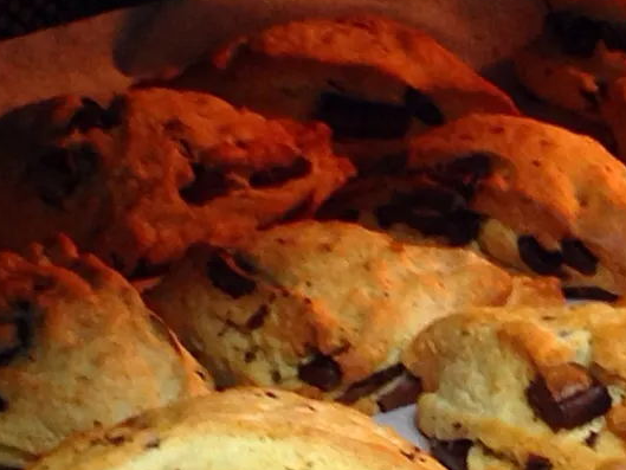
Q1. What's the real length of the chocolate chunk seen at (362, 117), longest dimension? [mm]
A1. 22

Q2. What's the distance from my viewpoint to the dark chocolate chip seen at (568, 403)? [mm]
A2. 368

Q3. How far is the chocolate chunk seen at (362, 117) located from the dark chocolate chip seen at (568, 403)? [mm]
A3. 148

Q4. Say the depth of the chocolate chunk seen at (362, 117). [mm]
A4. 498

